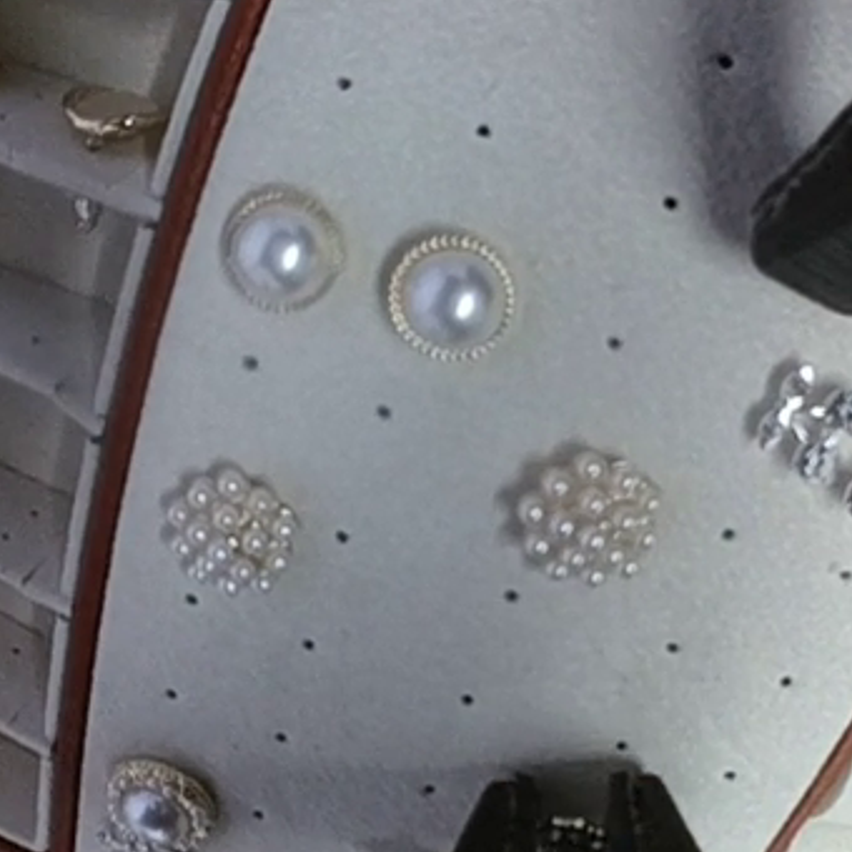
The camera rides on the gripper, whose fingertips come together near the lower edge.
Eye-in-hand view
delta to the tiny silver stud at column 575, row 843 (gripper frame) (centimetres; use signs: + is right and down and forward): (+0.0, +0.3, -0.3)
